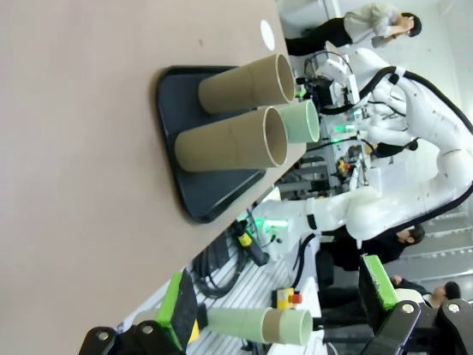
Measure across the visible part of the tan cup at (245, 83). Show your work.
Real size ~ 16.9 cm
Edges: (198, 90), (293, 77)
Apparent size = sqrt((293 - 198)**2 + (90 - 77)**2) = 96 px
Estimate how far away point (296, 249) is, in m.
1.28
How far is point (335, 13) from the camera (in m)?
3.38
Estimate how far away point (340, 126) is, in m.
2.63
